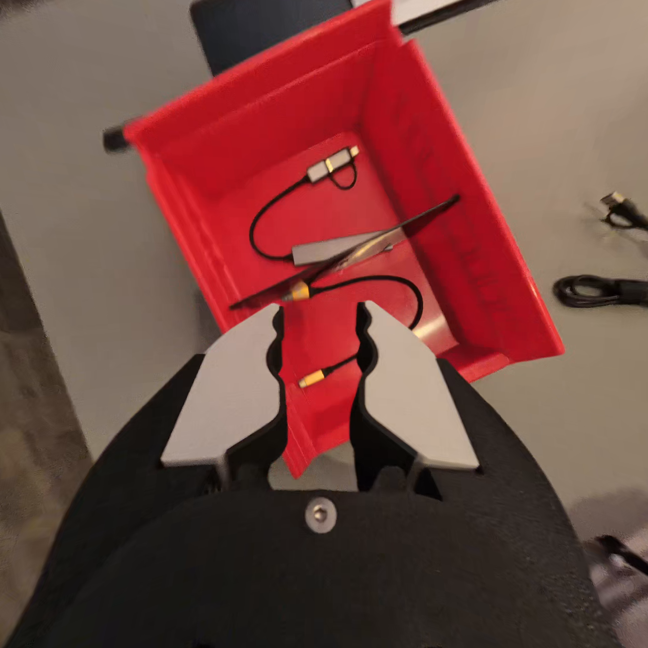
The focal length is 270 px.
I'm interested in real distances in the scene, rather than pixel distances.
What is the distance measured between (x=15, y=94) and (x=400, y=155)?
0.423m

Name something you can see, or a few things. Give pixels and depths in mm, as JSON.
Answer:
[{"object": "table", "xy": [70, 105], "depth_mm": 297}]

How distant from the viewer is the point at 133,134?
19.3 centimetres

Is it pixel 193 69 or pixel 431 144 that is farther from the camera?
pixel 193 69

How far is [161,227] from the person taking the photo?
0.971 ft

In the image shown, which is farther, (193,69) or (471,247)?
(193,69)

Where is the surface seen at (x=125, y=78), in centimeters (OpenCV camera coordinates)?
(-21.6, -26.7, 29.6)

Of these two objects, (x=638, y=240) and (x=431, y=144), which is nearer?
(x=431, y=144)

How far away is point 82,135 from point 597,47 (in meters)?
0.558

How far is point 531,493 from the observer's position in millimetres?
57

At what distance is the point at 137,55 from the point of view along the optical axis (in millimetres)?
295

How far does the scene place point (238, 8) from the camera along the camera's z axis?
29.2 cm

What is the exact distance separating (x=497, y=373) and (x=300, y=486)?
0.247 m

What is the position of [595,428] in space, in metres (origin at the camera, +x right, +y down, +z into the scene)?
(0.292, 0.112, 0.292)

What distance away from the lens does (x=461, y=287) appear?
261 millimetres

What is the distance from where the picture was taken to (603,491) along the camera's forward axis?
0.963 ft

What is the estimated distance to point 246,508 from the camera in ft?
0.164

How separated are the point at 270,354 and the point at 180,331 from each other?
9.61 inches
